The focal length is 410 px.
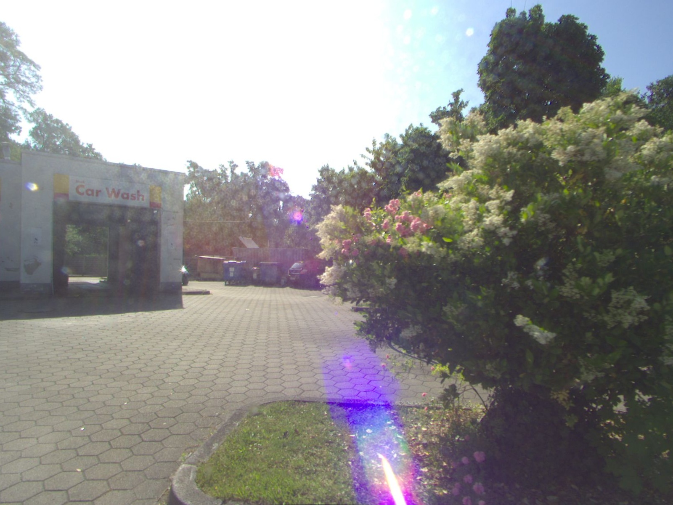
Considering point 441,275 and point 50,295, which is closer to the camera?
point 441,275

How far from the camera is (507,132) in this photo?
7.84 ft

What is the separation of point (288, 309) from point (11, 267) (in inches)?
434

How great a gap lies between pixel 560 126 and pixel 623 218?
567mm

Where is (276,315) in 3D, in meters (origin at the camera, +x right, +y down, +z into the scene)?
(-1.38, 1.39, 9.35)

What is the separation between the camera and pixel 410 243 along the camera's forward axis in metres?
2.52

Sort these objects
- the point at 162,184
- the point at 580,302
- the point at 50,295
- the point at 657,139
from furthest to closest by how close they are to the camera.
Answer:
the point at 162,184
the point at 50,295
the point at 657,139
the point at 580,302

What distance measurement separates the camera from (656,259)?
6.61 ft

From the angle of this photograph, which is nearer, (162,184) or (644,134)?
(644,134)

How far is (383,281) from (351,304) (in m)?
10.2

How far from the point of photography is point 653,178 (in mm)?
2271

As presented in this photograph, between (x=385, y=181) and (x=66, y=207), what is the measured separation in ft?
57.8

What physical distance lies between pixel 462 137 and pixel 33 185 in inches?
577

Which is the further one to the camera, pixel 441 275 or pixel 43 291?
pixel 43 291

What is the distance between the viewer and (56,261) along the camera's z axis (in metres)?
14.5

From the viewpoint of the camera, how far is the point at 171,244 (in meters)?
15.7

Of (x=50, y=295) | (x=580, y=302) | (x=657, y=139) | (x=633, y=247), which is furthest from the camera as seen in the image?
(x=50, y=295)

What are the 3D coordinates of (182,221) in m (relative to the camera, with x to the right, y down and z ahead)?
(-6.08, -1.16, 16.00)

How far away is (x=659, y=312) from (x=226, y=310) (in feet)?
29.6

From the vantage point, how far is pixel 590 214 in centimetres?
211

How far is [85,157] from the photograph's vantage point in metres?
13.9

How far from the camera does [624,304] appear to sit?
193 centimetres

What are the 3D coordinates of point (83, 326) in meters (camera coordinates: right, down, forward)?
(-4.70, 1.32, 7.43)
